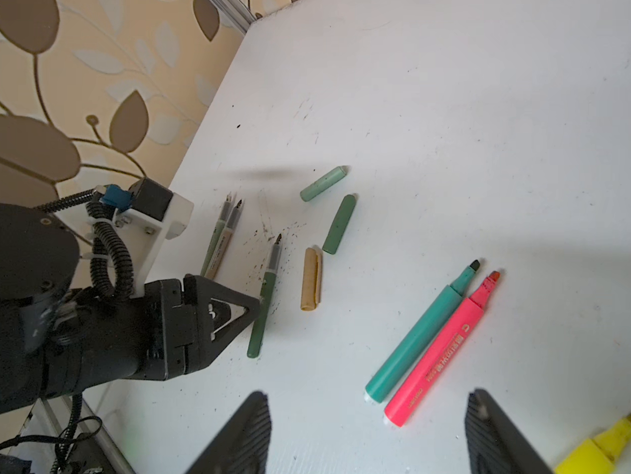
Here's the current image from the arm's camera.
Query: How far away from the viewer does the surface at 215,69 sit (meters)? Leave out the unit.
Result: 0.767
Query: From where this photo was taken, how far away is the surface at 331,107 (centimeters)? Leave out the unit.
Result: 43.1
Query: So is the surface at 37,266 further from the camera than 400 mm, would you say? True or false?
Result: False
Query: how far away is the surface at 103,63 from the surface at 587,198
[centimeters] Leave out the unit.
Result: 74.1
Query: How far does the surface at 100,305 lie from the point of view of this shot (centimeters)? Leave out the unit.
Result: 26.9
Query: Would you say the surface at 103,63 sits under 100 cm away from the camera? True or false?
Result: True
